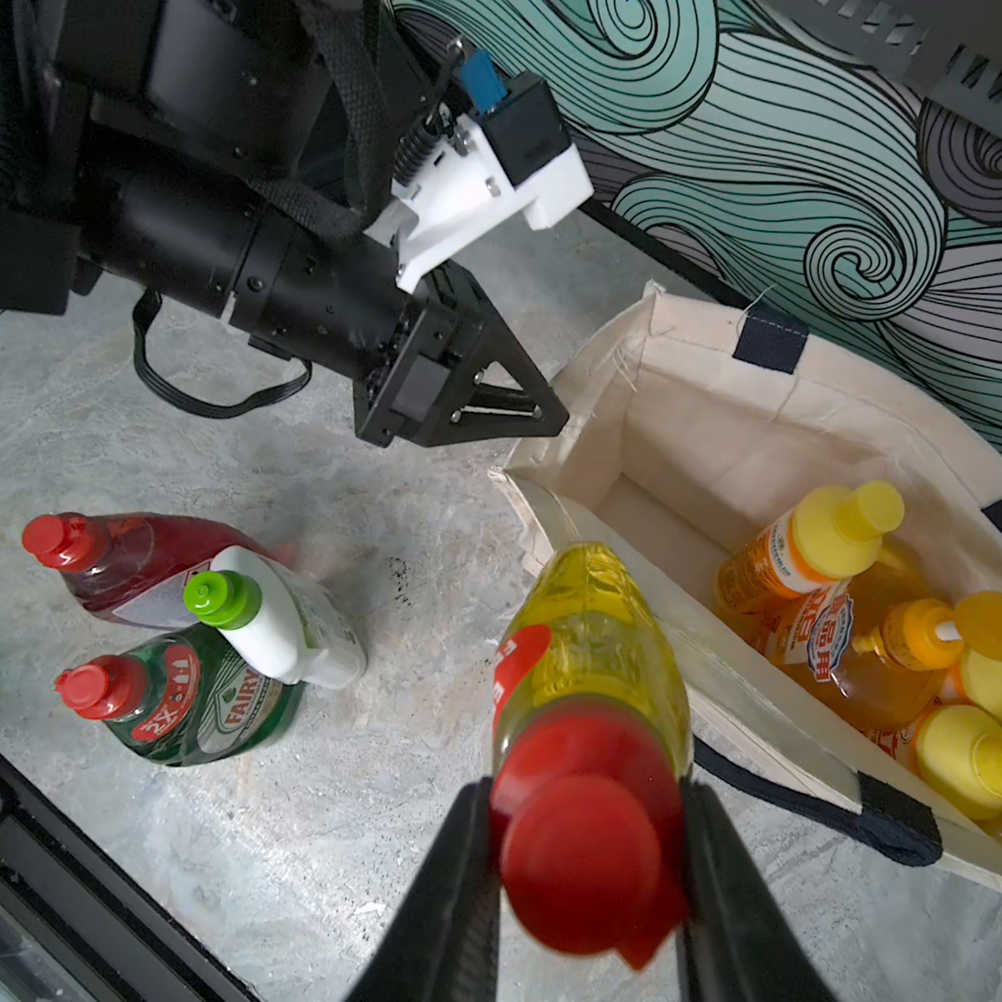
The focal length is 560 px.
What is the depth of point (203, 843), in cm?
43.9
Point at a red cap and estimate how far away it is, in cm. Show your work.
Location: (102, 686)
Opposite edges: (93, 661), (117, 716)
Size in pixels = sqrt((117 - 93)^2 + (716 - 661)^2) = 60 px
Real size ≈ 3.2 cm
Depth = focal length * real size / size in pixels = 560 * 3.2 / 60 = 29.9 cm
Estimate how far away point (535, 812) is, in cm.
7.8
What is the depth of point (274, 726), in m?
0.45
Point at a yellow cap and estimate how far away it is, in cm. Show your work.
Location: (842, 519)
Opposite edges: (843, 488), (854, 575)
Size in pixels = sqrt((854 - 843)^2 + (575 - 488)^2) = 88 px
Real size ≈ 5.1 cm
Depth = focal length * real size / size in pixels = 560 * 5.1 / 88 = 32.5 cm
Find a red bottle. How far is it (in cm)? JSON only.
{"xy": [124, 561], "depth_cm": 33.1}
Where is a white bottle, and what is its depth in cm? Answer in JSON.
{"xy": [275, 614], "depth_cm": 35.2}
